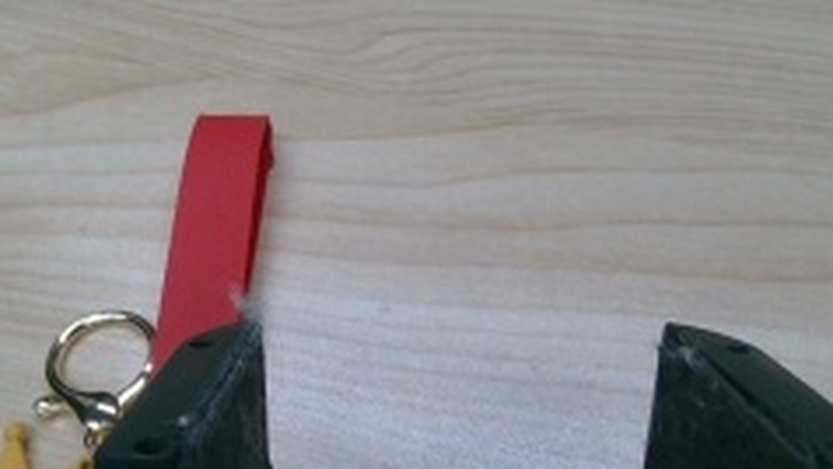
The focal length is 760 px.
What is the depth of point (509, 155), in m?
0.183
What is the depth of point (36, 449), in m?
0.150
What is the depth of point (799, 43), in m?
0.199
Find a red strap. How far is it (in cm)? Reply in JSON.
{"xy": [225, 166], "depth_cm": 16.9}
